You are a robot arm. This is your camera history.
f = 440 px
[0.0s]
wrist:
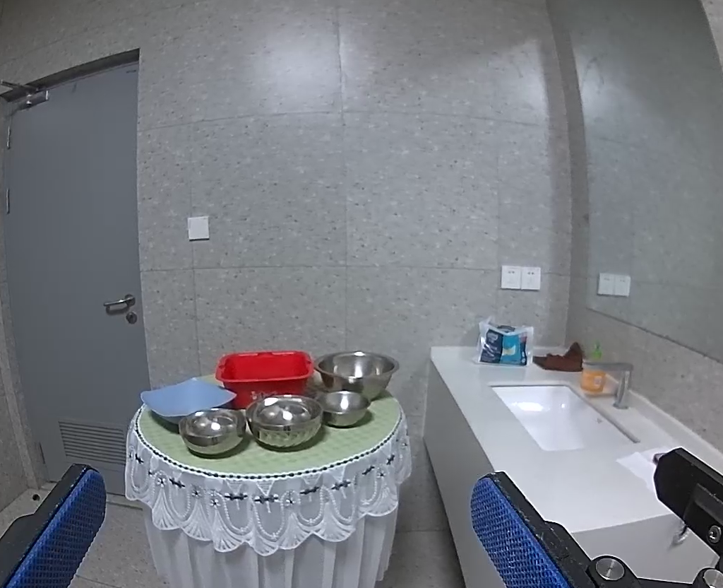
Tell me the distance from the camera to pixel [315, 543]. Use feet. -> Looking through the camera, pixel [315, 543] is about 2.2 ft away.
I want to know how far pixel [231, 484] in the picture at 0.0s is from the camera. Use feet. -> Pixel [231, 484] in the picture at 0.0s is at a depth of 2.1 ft.
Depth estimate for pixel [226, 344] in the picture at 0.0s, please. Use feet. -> From the lens, pixel [226, 344] in the picture at 0.0s is about 5.4 ft away.
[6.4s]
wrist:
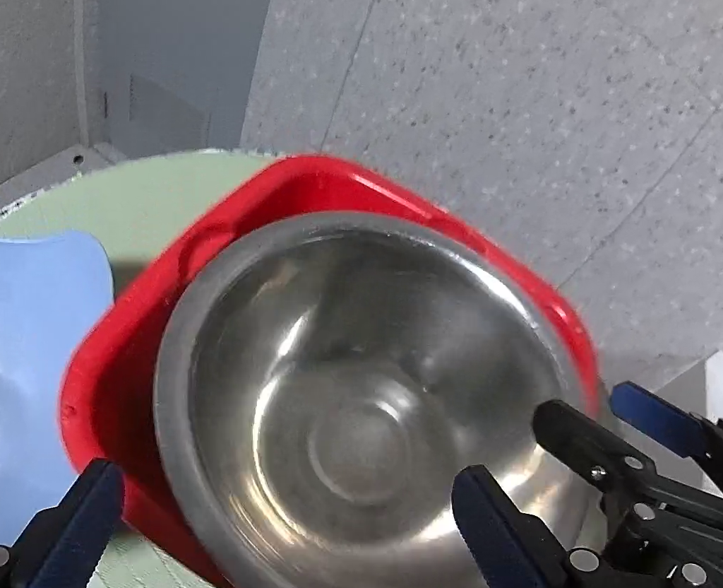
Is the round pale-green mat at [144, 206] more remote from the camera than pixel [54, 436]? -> yes
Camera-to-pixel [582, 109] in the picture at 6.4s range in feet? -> The camera sees pixel [582, 109] in the picture at 6.4s at a depth of 2.1 ft.
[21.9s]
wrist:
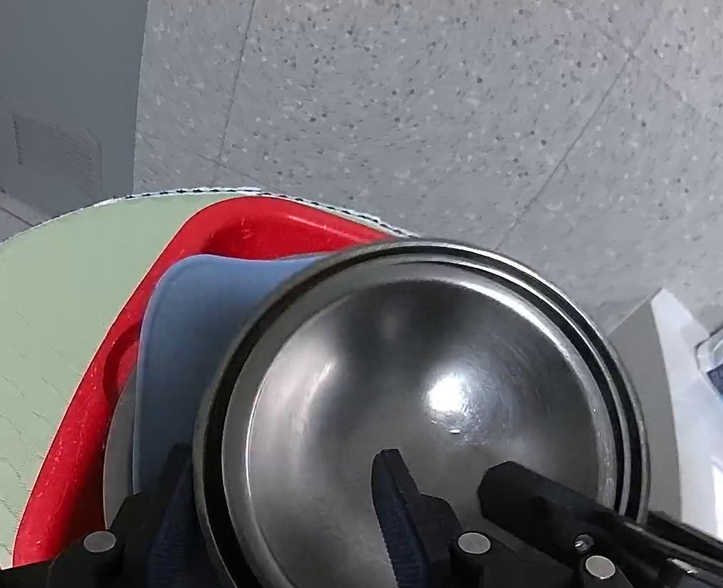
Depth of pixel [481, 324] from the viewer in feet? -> Pixel [481, 324] has a depth from the camera of 0.5 ft.
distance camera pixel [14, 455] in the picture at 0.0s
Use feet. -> Pixel [14, 455] in the picture at 0.0s is at a depth of 5.4 ft.
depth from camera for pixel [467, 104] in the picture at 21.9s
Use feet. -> In camera coordinates, pixel [467, 104] in the picture at 21.9s has a depth of 2.1 ft.
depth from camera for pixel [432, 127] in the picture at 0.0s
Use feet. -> The distance between the lens and pixel [432, 127] in the picture at 0.0s is 5.1 ft.
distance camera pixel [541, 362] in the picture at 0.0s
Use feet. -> From the lens, pixel [541, 362] in the picture at 0.0s is about 5.1 ft away.
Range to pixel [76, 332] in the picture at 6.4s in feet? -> Pixel [76, 332] in the picture at 6.4s lies at roughly 0.7 ft from the camera.
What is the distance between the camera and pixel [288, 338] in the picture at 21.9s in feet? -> The distance between the lens and pixel [288, 338] in the picture at 21.9s is 0.4 ft.
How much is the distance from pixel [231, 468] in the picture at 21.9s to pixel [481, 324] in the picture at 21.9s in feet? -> The real-world distance between pixel [231, 468] in the picture at 21.9s and pixel [481, 324] in the picture at 21.9s is approximately 0.3 ft.
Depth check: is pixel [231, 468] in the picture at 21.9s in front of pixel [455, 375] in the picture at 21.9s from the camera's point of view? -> yes
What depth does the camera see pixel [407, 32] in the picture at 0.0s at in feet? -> The estimated depth of pixel [407, 32] in the picture at 0.0s from the camera is 4.9 ft.
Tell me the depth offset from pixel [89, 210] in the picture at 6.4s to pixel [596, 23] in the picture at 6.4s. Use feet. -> Along the viewing axis, pixel [596, 23] in the picture at 6.4s lies beyond pixel [89, 210] in the picture at 6.4s by 0.8 ft.
